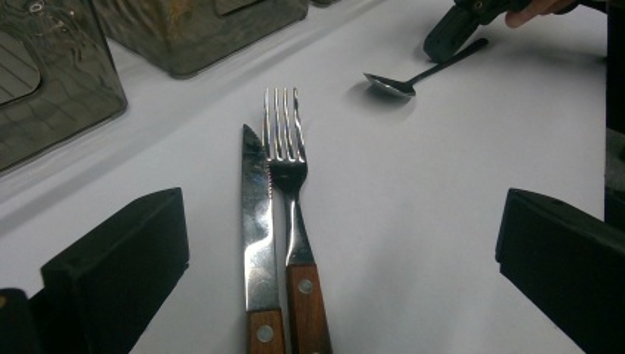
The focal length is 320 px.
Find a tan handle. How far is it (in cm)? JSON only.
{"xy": [307, 309], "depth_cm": 12.3}
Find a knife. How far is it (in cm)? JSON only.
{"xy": [266, 328], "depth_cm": 11.6}
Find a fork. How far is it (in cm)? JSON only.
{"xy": [283, 139], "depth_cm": 19.1}
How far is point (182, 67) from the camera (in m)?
0.206
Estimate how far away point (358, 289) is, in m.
0.141
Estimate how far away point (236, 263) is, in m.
0.140
